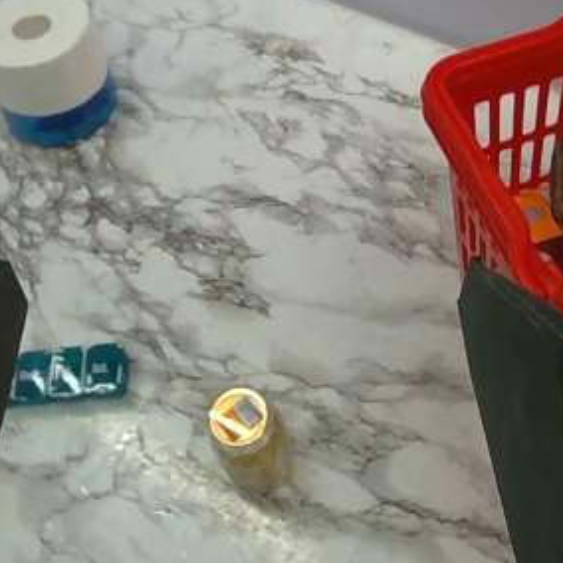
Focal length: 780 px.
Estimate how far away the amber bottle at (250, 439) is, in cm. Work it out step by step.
Real span ≈ 4.6 cm
Opposite edges: (218, 458), (281, 422)
Span in pixels = √((281 − 218)² + (458 − 422)²) = 73 px
Distance from the camera = focal length × real span / span in pixels = 780 × 4.6 / 73 = 49.2 cm
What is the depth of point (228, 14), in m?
0.835
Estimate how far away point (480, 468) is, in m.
0.539
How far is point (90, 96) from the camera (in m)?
0.725
